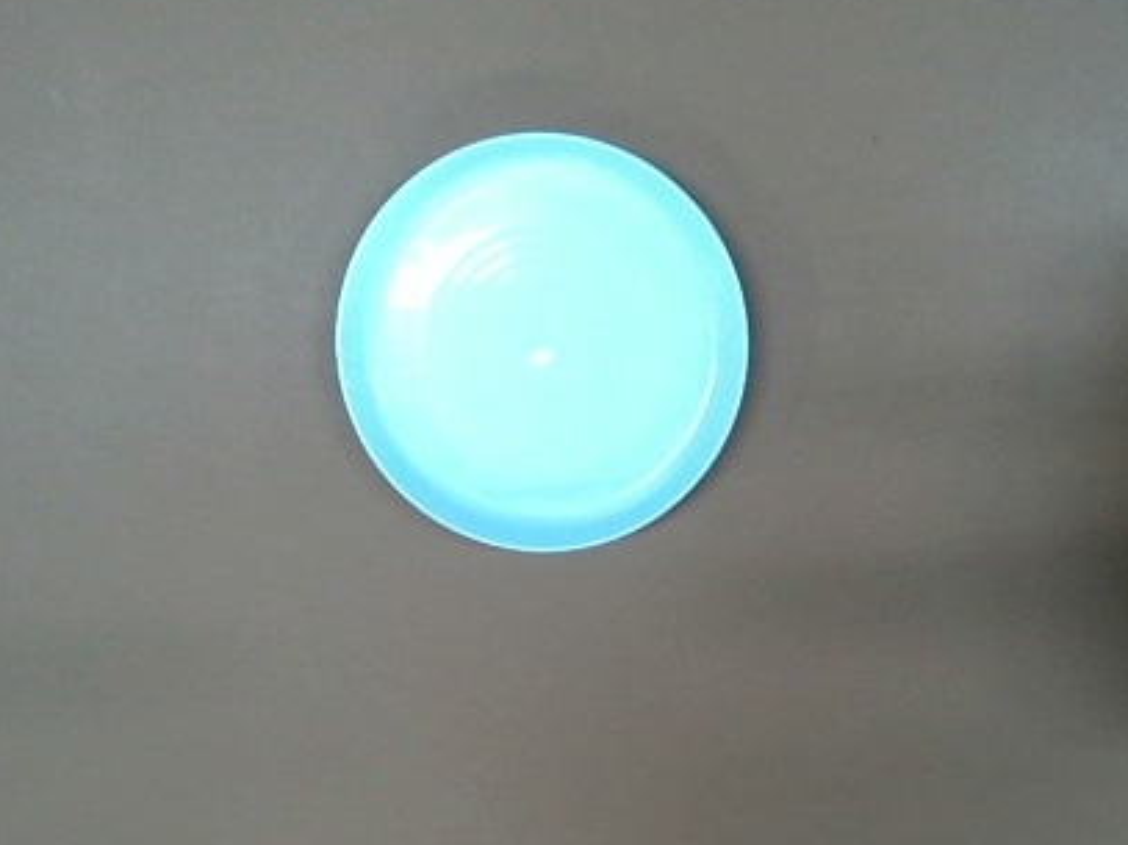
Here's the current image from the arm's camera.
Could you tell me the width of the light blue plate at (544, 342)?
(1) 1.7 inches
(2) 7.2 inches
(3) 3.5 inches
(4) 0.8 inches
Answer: 2
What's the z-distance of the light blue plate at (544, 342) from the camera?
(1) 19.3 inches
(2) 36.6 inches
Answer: 1
